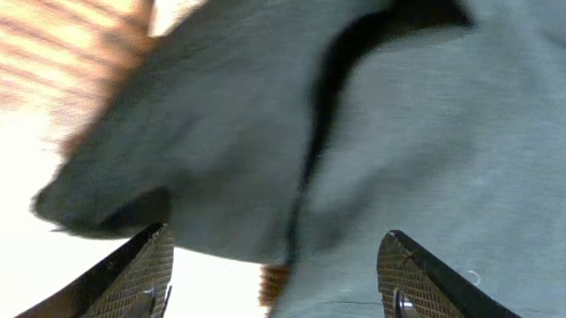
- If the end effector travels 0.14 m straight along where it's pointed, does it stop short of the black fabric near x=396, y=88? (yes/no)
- No
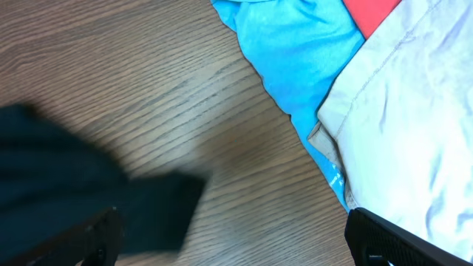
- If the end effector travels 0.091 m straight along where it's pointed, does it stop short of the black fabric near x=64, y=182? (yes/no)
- Yes
